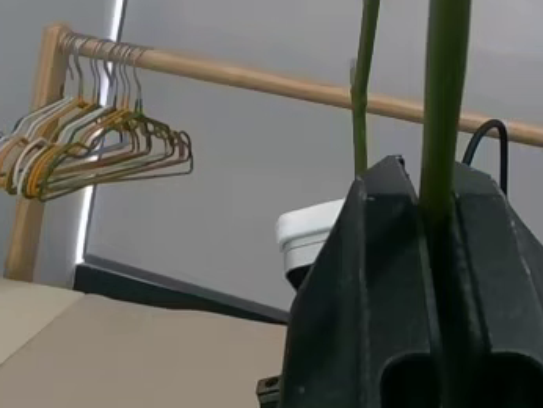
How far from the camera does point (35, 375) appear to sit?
613 mm

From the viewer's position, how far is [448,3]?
0.058 metres

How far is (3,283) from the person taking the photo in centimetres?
80.9

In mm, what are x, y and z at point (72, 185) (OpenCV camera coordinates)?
(-233, -24, 771)

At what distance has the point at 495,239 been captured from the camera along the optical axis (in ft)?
0.222

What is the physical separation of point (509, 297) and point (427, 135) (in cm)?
2.1

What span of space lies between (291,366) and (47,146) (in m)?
0.741

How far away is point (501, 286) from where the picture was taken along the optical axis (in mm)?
64

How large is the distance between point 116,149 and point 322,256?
811 mm

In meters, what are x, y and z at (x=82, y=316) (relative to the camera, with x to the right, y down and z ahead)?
(-0.215, 0.128, 0.760)

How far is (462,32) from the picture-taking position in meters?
0.061

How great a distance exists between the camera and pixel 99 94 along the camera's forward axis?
2.733 ft

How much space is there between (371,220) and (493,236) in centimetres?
1.4

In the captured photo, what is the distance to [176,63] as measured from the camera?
80.5cm

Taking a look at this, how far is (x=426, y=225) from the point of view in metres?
0.073

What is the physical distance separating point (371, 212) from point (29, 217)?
837 mm

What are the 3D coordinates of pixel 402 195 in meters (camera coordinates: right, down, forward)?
(0.016, -0.001, 0.075)
